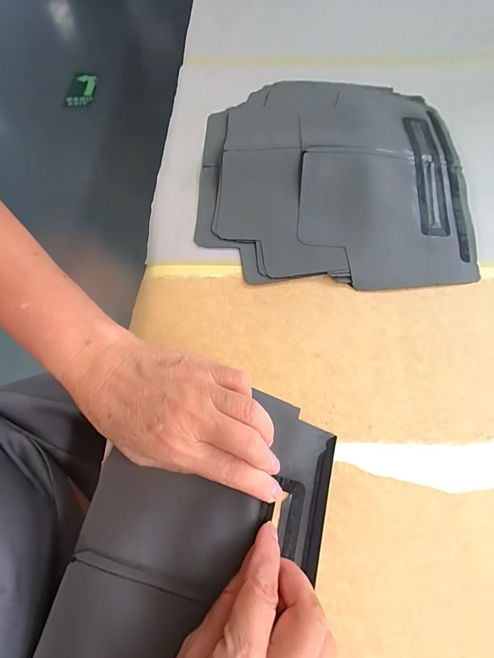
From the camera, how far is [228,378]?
0.25 meters

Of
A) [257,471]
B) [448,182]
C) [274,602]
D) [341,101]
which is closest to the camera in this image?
[274,602]

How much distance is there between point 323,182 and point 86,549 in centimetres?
37.1

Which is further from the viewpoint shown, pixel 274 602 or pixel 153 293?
pixel 153 293

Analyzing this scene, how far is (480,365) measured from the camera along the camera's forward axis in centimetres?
28.8

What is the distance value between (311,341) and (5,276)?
0.761 ft

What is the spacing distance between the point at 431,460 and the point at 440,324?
11.7 centimetres

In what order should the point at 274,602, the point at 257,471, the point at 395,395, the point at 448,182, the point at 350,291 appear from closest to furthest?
the point at 274,602 → the point at 257,471 → the point at 395,395 → the point at 350,291 → the point at 448,182

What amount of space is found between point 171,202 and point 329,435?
28.2 cm

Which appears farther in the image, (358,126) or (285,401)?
(358,126)

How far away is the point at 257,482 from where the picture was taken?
23.1 centimetres

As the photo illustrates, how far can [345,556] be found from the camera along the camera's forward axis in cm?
23.3

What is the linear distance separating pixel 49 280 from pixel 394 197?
31.5 centimetres

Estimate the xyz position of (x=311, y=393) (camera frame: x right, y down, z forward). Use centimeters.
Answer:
(5.3, 5.3, 28.3)

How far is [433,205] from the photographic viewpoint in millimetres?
346

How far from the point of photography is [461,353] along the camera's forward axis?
29.2cm

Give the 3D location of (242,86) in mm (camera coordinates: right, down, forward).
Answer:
(-6, -305, 434)

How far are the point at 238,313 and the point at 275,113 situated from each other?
0.27 m

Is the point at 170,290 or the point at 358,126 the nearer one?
the point at 170,290

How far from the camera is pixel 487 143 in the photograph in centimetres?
58.9

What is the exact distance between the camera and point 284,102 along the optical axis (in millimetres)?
424

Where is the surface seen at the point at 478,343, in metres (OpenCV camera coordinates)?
(0.198, 0.013, 0.295)

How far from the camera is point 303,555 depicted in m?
0.23
